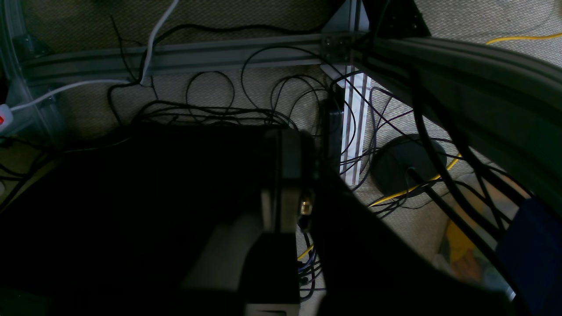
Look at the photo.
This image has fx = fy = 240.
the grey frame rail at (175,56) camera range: 53.7 cm
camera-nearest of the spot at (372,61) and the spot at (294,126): the spot at (372,61)
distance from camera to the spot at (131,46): 57.0 cm
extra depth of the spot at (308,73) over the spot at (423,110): 37.0 cm
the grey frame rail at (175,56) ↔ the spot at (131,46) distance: 13.3 cm
